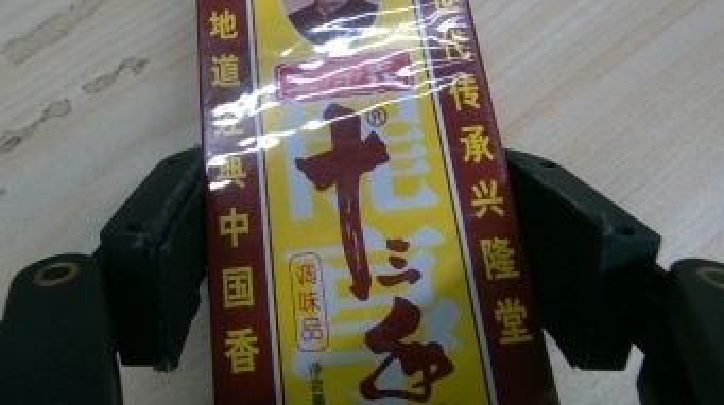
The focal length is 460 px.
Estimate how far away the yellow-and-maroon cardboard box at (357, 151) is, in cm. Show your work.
Real span ≈ 5.3 cm
Edge pixels: (206, 158), (500, 145)
Apparent span = √((500 − 206)² + (158 − 145)²) = 294 px
Depth = focal length × real span / apparent span = 460 × 5.3 / 294 = 8.3 cm
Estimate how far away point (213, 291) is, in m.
0.077
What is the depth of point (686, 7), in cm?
12.1
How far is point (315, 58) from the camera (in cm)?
8.6
